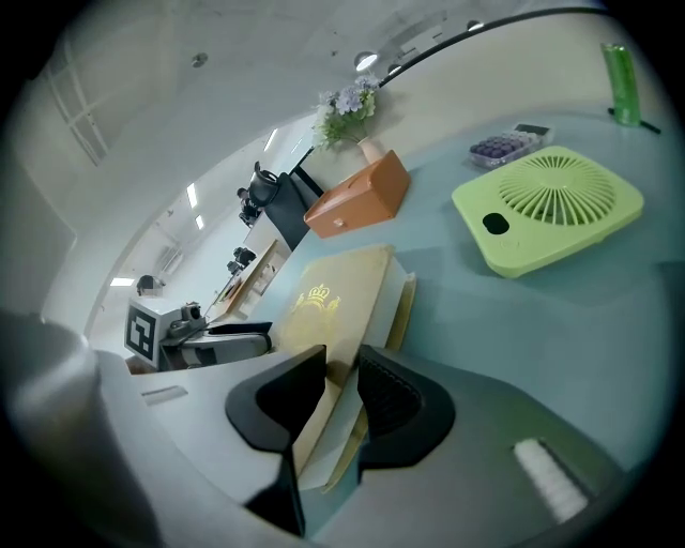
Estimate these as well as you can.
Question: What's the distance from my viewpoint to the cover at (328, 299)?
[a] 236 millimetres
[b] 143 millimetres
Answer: [b] 143 millimetres

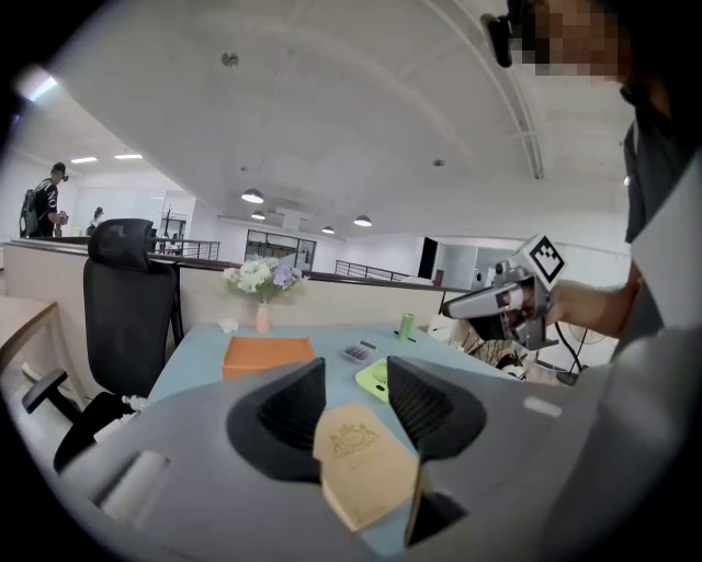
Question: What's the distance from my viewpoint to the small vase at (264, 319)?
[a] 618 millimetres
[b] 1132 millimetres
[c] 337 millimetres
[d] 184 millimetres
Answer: [a] 618 millimetres

